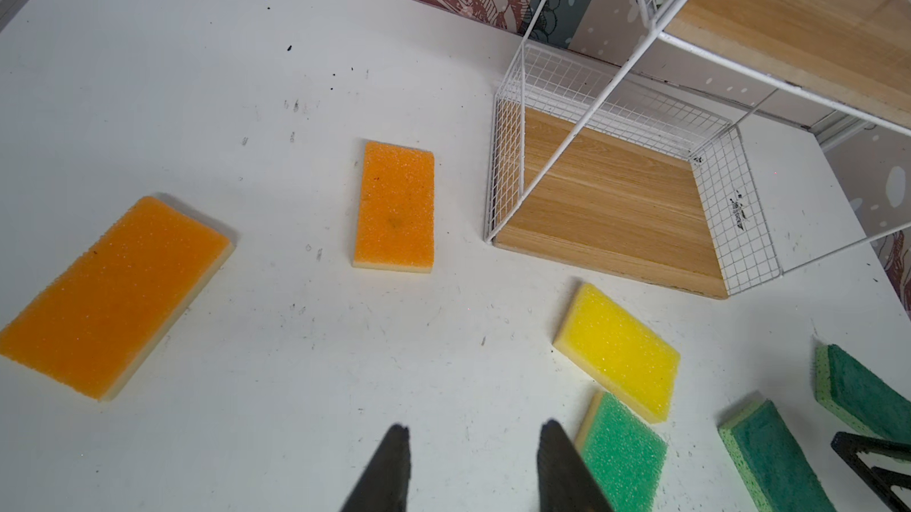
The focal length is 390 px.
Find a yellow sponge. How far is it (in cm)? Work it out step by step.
Pixel: (621, 353)
Endpoints: (568, 313), (672, 393)
Size in the image = sqrt((672 - 568)**2 + (393 - 313)**2) = 131 px
Actual size ~ 12.0 cm
Distance from the camera = focal length * actual size / size in the image = 390 * 12.0 / 131 = 35.7 cm
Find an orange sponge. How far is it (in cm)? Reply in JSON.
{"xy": [92, 325], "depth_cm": 24.3}
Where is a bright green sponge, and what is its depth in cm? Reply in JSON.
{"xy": [621, 451], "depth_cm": 31.9}
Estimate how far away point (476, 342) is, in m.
0.34
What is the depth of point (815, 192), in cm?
64.5
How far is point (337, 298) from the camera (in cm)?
31.9
